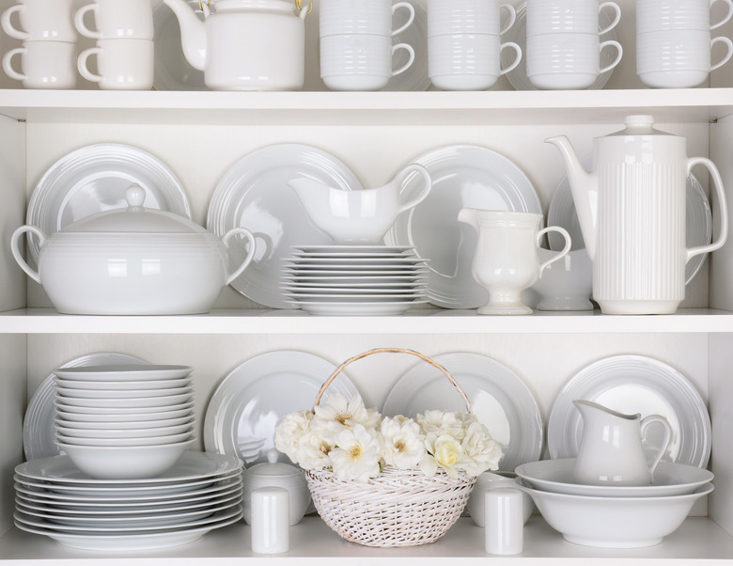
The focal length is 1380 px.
Is the flower bouquet in basket @ [388, 464] nearer than 3 m to the camera or not?

Yes

Along the viewing direction, how far away is the white dinner plate @ [444, 209], in m? Round it. Tell me briefly.

About 1.9 m from the camera.

how about the white porcelain dish @ [569, 486], is it farther than 1 m from the camera

Yes

Taking 0.9 m as the threshold, is the white wicker basket @ [390, 495] beyond it from the camera?

Yes

camera to the stacked dinner plate @ [129, 502] distance pls
Give it in m. Round it. Tell me briefly.

Roughly 1.7 m from the viewpoint.

If I drew a straight line from pixel [388, 306] to the stacked dinner plate @ [129, 502], how long would it be, in m? Round it. Tell me briefly.

Somewhere around 0.4 m.

